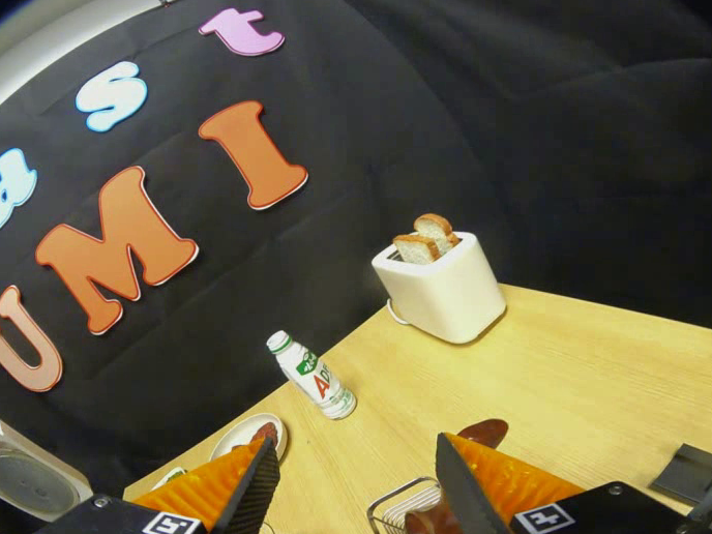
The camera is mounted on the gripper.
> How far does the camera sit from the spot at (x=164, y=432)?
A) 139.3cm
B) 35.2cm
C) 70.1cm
C
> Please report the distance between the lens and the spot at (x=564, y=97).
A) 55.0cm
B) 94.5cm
A
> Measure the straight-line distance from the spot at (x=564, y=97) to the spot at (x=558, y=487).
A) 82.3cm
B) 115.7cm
A
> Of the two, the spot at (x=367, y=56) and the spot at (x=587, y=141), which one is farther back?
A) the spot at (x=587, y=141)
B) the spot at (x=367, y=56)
B
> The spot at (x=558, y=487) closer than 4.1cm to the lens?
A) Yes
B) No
B
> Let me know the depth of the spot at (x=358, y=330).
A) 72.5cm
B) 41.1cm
A
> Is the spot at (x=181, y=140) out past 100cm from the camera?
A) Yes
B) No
B
